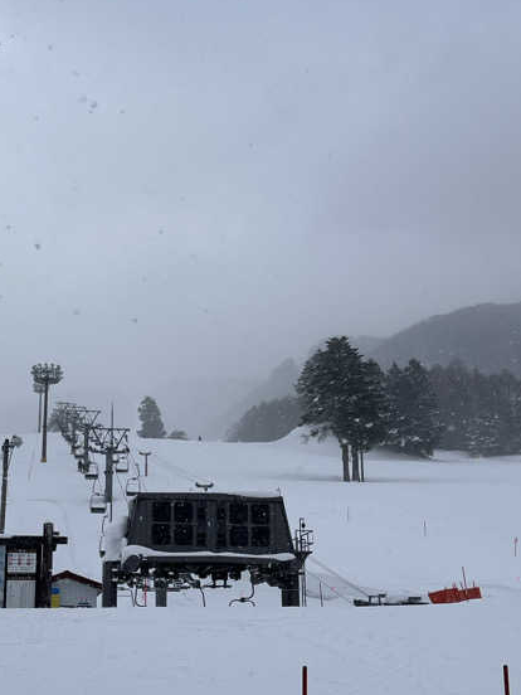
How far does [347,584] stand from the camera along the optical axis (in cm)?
3504

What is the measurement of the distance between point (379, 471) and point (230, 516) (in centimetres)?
4760

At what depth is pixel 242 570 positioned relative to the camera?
103 feet

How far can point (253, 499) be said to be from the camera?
108ft

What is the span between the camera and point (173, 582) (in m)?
31.4

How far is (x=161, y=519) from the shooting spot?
32.2m

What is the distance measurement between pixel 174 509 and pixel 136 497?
63.6 inches

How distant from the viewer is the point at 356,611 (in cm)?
2461

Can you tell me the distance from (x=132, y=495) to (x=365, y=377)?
45.1 meters

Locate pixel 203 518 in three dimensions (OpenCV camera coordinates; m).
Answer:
(-2.30, 6.97, 32.46)

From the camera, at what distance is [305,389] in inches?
3058

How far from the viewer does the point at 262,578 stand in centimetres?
3161

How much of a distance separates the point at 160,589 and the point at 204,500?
4079 mm

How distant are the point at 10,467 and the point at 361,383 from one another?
3240 cm

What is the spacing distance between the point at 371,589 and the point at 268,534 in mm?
5699

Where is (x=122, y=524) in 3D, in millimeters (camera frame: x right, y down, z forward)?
(-5728, 7426, 33006)

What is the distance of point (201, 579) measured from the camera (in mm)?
31609

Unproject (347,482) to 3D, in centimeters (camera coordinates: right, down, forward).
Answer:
(722, 1134, 6770)
